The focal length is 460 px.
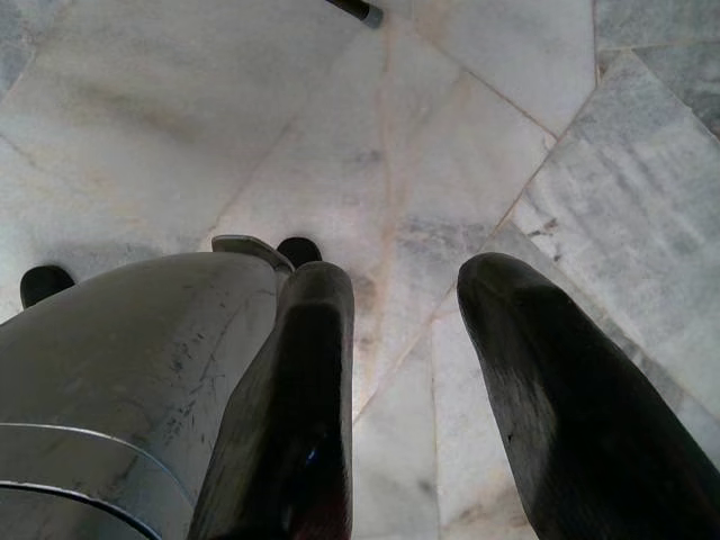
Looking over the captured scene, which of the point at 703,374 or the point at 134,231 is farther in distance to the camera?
the point at 703,374

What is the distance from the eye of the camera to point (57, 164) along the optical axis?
604mm

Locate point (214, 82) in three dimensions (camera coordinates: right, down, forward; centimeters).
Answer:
(-19.8, -24.4, 60.7)

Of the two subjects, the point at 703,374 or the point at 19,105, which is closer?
the point at 19,105

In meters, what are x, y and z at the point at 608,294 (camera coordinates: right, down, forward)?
(0.364, 0.044, 0.669)

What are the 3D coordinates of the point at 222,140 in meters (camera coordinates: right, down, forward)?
(-0.189, -0.168, 0.612)

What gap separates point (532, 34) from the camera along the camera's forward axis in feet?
2.08

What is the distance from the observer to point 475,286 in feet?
0.30

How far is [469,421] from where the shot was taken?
2.172ft

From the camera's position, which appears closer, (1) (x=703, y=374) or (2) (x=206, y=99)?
(2) (x=206, y=99)

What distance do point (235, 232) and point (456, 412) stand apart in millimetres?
406

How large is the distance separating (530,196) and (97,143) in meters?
0.60

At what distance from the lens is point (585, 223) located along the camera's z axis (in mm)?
658

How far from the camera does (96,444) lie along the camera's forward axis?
10.3 cm

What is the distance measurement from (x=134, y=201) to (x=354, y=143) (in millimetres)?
309

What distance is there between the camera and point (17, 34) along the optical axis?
0.59 m

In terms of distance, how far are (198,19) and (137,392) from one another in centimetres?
62.2

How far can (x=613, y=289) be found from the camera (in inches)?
26.34

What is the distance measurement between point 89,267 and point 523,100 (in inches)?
25.29

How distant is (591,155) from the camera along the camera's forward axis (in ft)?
2.14

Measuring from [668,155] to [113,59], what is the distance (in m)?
0.79
